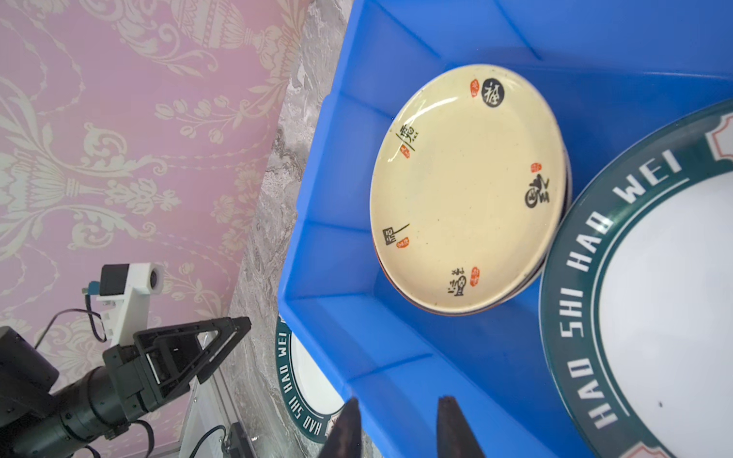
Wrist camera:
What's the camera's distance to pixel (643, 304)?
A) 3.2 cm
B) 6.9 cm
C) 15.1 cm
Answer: C
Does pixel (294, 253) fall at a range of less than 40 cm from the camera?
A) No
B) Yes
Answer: B
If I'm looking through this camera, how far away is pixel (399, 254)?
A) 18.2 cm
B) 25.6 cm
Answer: B
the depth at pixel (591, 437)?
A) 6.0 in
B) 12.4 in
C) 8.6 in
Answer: A
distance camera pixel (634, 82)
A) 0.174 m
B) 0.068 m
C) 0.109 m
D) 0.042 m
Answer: A
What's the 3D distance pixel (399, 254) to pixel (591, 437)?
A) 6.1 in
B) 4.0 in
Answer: A
